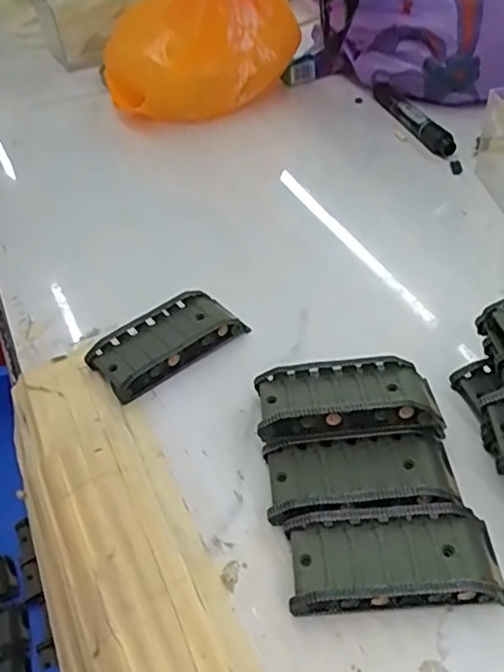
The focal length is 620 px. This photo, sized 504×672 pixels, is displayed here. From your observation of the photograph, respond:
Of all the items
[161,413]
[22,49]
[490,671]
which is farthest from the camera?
[22,49]

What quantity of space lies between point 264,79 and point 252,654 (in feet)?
1.780

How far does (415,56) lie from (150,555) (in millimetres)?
538

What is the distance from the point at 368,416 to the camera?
318mm

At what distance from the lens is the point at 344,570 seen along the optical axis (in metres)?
0.276

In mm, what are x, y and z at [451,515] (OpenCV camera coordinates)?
(95, 86, 290)

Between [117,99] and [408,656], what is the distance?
55.7 centimetres

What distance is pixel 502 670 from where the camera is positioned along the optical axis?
254 millimetres

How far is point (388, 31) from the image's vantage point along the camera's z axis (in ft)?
2.072

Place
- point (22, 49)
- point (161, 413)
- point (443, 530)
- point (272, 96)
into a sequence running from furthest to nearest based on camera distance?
point (22, 49)
point (272, 96)
point (161, 413)
point (443, 530)

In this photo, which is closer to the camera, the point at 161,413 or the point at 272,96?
the point at 161,413

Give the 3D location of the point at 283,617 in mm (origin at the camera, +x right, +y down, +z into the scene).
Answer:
(14, 128, 275)

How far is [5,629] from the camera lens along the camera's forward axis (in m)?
0.557

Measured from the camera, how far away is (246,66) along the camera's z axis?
23.72 inches

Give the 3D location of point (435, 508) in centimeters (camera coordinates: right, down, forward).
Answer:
(8.8, 8.3, 29.2)

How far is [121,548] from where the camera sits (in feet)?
0.960

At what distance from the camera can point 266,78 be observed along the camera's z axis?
2.080ft

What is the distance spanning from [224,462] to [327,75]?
519 millimetres

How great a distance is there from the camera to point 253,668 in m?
0.259

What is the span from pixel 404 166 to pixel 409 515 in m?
0.418

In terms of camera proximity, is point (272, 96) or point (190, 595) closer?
point (190, 595)

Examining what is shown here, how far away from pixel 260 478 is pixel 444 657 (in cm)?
12.3

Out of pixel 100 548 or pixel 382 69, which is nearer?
pixel 100 548
